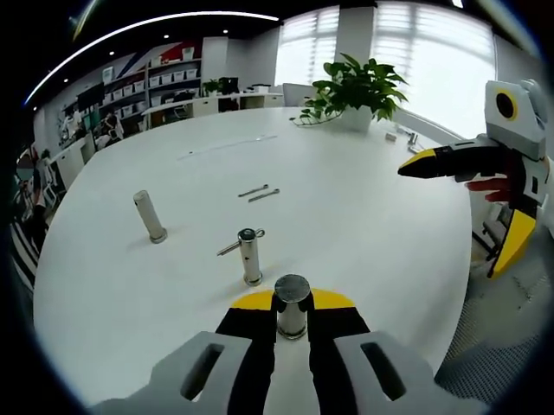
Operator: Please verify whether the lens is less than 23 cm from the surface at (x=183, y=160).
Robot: No.
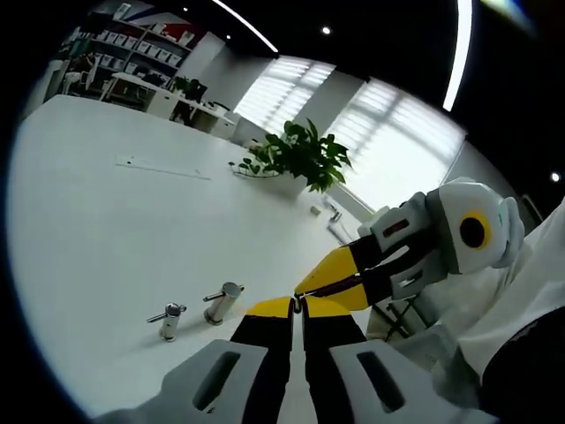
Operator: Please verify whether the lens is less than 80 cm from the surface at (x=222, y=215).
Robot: Yes.
